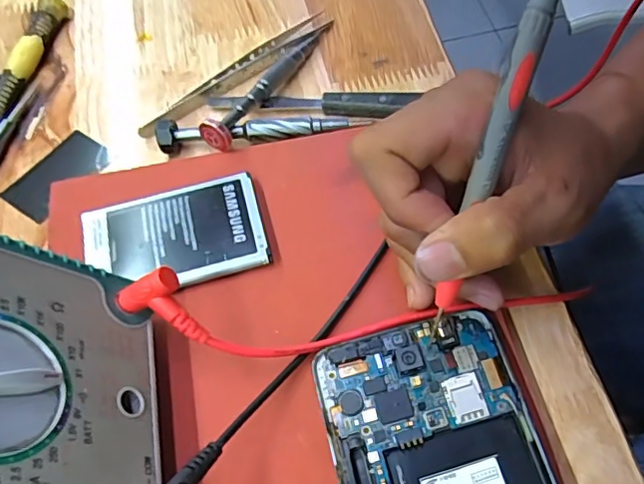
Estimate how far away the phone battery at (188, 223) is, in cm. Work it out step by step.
Edges: (85, 262), (262, 217)
Physical size across the line of sight ≈ 8.4 cm
Size in pixels = sqrt((262 - 85)^2 + (262 - 217)^2) = 183 px
Focal length ≈ 560 px
Depth = focal length * physical size / size in pixels = 560 * 8.4 / 183 = 25.7 cm
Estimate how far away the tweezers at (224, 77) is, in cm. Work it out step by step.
Edges: (141, 137), (325, 15)
Physical size across the line of sight ≈ 12.5 cm
Size in pixels = sqrt((325 - 141)^2 + (137 - 15)^2) = 221 px
Depth = focal length * physical size / size in pixels = 560 * 12.5 / 221 = 31.7 cm
